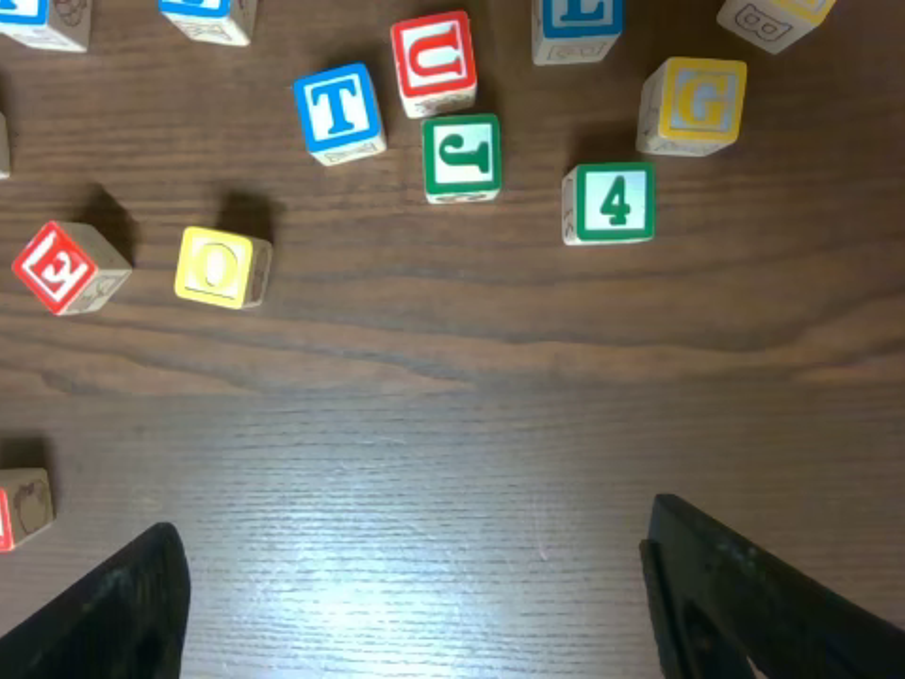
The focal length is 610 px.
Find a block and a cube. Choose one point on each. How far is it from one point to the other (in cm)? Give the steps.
Block: at (225, 257), depth ~ 25.3 cm
Cube: at (691, 112), depth ~ 23.1 cm
Difference across the image ~ 19.0 cm
Depth difference = 25.3 - 23.1 = 2.2 cm
Straight-line distance = sqrt(difference across the image**2 + depth difference**2) = sqrt(19.0**2 + 2.2**2) = 19.1 cm
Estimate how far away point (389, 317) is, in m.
0.28
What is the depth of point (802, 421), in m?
0.27
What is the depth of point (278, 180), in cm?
27.8
